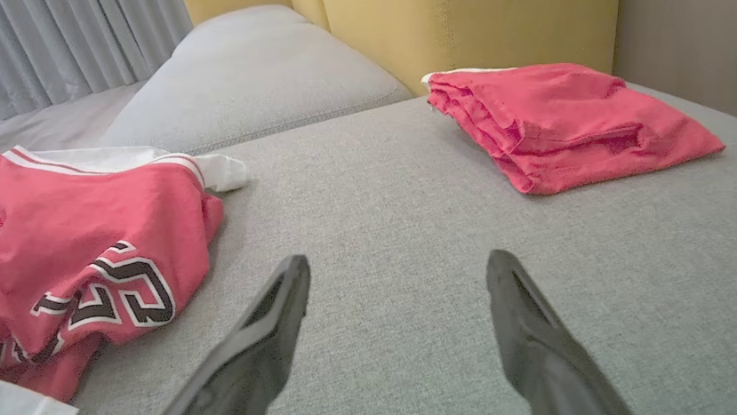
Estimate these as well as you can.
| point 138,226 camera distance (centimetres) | 25.2 |
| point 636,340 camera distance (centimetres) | 18.9 |
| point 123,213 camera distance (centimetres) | 26.3 |
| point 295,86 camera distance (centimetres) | 75.5 |
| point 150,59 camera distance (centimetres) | 350.3 |
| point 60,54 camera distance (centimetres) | 335.4 |
